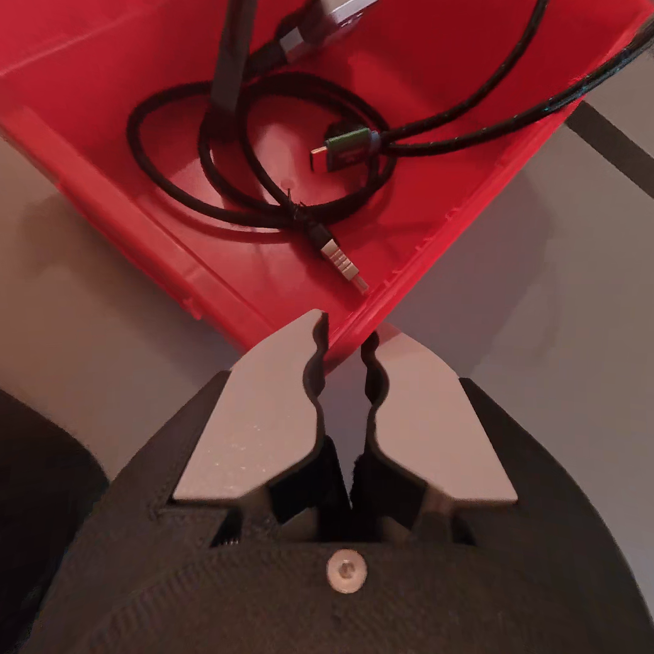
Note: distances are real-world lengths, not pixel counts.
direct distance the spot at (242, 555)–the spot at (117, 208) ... 5.8 inches
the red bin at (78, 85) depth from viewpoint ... 7.4 inches
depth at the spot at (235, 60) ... 7.0 inches
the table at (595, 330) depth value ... 9.5 inches
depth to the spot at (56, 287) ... 7.5 inches
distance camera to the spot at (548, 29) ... 8.3 inches
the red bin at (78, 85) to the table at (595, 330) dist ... 14.1 inches
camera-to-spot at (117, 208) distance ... 5.8 inches
